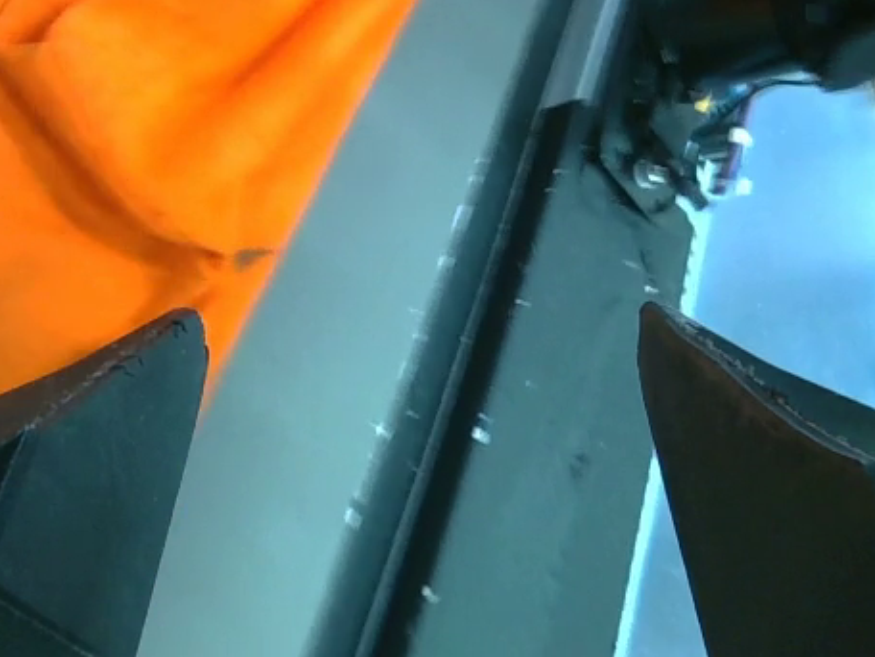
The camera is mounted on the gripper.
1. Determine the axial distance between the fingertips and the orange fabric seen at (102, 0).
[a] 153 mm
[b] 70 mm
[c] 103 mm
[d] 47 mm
[d] 47 mm
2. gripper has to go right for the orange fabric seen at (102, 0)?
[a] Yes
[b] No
[b] No
